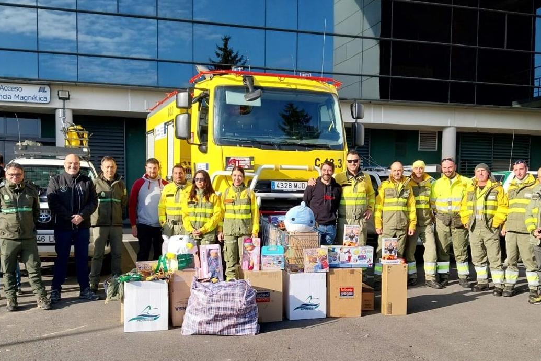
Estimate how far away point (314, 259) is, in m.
5.730
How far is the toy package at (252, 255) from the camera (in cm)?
568.4
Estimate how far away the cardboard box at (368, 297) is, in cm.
606.2
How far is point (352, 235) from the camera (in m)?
6.344
